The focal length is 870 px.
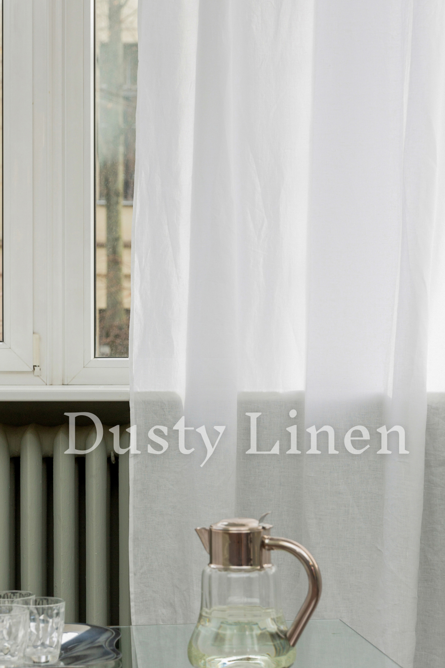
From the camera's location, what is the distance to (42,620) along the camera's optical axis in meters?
1.22

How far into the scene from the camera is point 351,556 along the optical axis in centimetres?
173

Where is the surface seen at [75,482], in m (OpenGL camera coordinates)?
(-0.34, -0.34, -1.97)

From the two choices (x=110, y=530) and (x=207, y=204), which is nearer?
(x=207, y=204)

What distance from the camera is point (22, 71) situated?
199 centimetres

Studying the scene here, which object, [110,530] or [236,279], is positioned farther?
[110,530]

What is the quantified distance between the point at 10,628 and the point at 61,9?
1.39 meters

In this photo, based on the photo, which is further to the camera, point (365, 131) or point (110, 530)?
point (110, 530)

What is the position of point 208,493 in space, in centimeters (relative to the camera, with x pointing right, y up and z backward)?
(-3, -32, -172)

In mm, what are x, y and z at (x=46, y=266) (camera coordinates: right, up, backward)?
(-400, 152, -1990)

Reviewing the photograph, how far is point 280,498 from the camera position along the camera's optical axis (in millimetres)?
1762

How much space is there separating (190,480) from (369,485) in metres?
0.36

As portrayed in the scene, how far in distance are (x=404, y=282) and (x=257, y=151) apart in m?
0.39

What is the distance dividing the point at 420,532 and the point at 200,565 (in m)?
0.45

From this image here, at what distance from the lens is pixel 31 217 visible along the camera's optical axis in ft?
6.53

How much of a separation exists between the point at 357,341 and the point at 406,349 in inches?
4.0

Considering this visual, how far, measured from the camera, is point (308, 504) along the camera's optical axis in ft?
5.69

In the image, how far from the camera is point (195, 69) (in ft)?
5.85

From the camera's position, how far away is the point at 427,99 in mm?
1737

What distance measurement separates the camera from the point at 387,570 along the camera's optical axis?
169 cm

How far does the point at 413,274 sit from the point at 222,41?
59 centimetres
